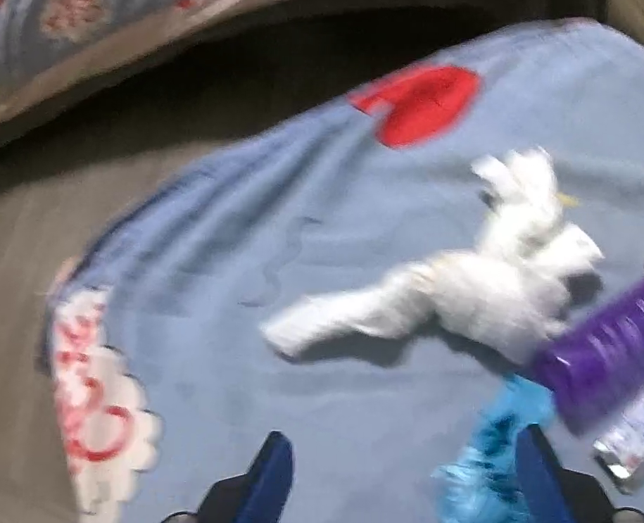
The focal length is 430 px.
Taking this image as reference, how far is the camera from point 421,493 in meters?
0.160

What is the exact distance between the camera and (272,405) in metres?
0.199

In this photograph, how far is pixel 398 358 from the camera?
0.196 metres

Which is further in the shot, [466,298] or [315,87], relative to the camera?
[315,87]

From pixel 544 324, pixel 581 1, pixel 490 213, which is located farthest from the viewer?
pixel 581 1

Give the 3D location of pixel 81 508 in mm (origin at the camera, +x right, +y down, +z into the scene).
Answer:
(-143, 127, 187)

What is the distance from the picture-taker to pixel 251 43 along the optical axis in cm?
84.8

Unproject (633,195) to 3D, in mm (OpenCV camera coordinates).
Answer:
(178, -47, 205)

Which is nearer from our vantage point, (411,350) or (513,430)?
(513,430)

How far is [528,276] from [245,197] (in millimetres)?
166

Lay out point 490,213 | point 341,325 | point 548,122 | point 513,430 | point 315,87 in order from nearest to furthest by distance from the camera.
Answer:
point 513,430 → point 341,325 → point 490,213 → point 548,122 → point 315,87

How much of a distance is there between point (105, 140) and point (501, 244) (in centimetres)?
88.0

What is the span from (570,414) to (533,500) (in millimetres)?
98

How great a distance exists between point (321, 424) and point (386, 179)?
0.141m

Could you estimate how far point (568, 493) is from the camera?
0.067m

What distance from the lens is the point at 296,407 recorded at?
0.641 ft

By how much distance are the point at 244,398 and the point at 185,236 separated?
10.7 cm

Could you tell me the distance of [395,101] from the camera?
10.57 inches

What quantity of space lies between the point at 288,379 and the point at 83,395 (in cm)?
13.0

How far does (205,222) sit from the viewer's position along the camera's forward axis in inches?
10.10

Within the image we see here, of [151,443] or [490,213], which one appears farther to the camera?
[490,213]

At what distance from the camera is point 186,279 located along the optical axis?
24.5 centimetres

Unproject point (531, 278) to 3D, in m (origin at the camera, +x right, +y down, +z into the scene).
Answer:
(0.089, 0.005, 0.170)
